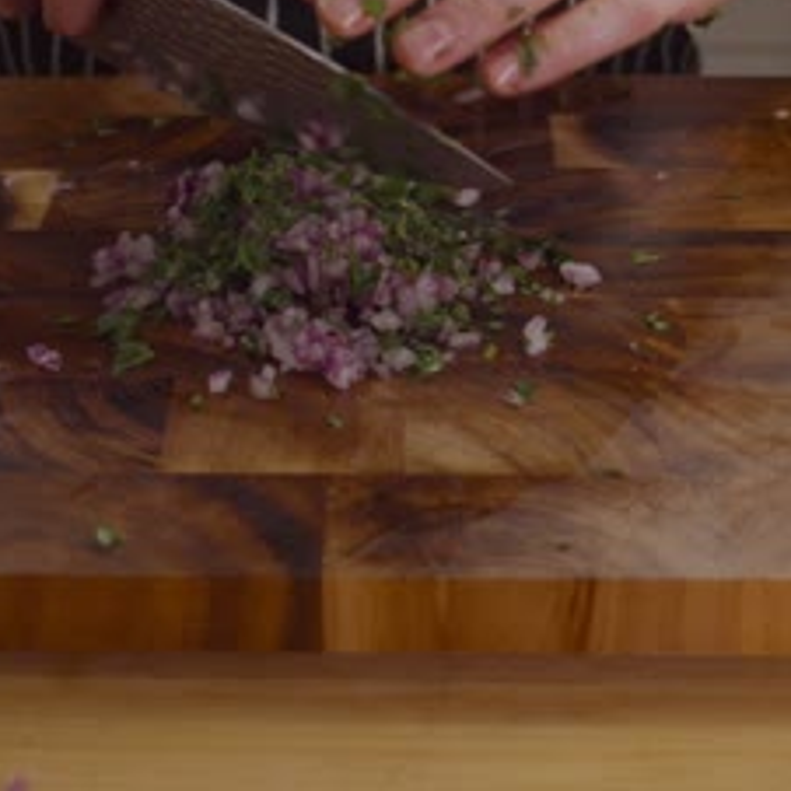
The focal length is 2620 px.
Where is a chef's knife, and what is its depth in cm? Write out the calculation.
Pixel: (260, 75)
Edges: (106, 1), (502, 187)
Apparent size = sqrt((502 - 106)^2 + (187 - 1)^2) = 438 px
Physical size ≈ 16.3 cm
Depth = focal length * physical size / apparent size = 2620 * 16.3 / 438 = 97.5 cm
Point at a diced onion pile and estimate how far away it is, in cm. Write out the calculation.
Pixel: (327, 274)
Edges: (92, 264), (596, 281)
Apparent size = sqrt((596 - 92)^2 + (281 - 264)^2) = 504 px
Physical size ≈ 18.4 cm
Depth = focal length * physical size / apparent size = 2620 * 18.4 / 504 = 95.7 cm
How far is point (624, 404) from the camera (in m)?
0.892
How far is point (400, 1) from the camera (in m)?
0.926
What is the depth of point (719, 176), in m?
1.049
